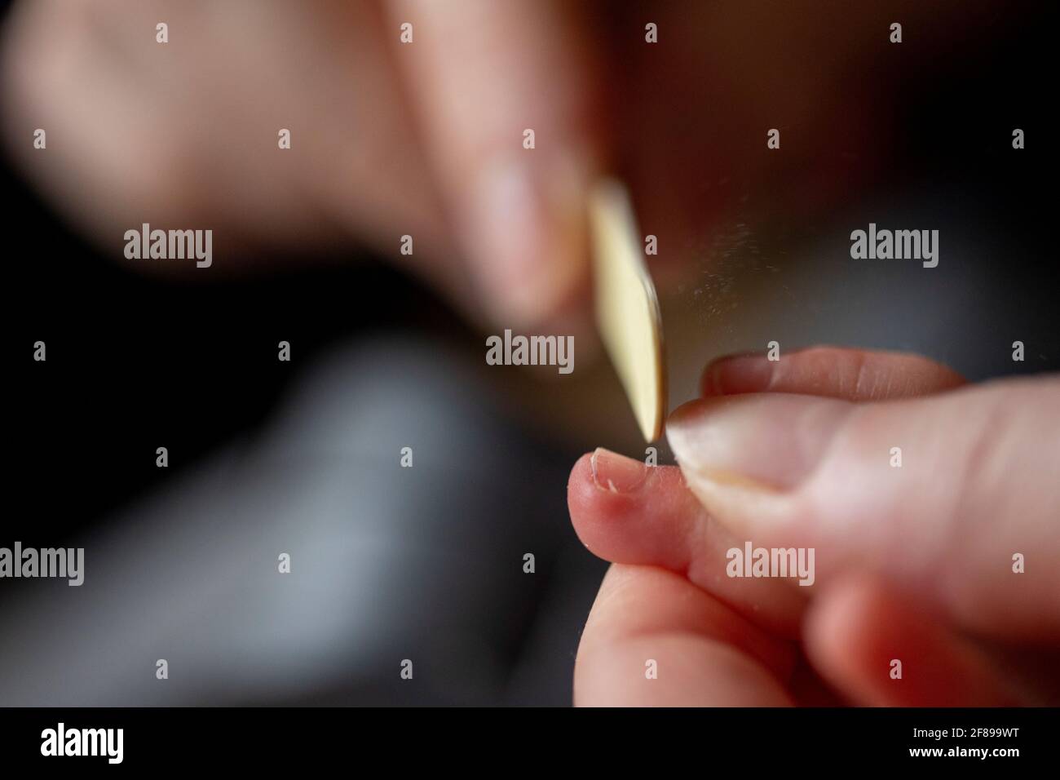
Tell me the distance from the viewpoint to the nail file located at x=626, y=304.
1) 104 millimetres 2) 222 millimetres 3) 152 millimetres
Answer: 1
